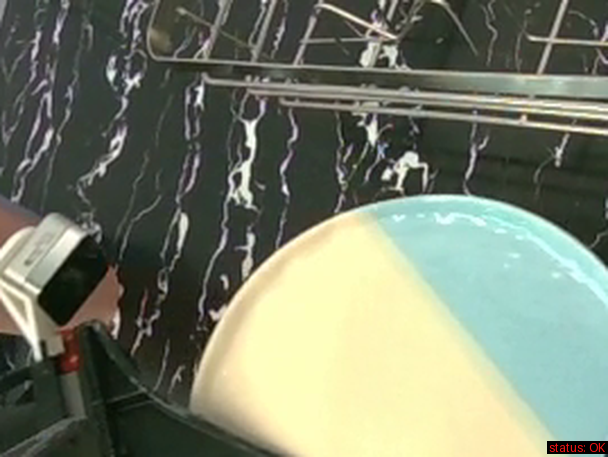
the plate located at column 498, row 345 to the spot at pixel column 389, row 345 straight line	0.051 metres.
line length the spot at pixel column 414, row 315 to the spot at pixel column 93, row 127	0.410 metres.
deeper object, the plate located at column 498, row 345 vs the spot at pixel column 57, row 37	The spot at pixel column 57, row 37.
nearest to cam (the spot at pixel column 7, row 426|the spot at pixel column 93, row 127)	The spot at pixel column 7, row 426.
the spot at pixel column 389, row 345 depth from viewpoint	0.396 metres.
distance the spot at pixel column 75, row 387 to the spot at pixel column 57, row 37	0.508 metres.
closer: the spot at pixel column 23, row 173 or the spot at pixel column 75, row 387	The spot at pixel column 75, row 387.
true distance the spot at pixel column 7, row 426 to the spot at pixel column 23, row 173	0.432 metres.
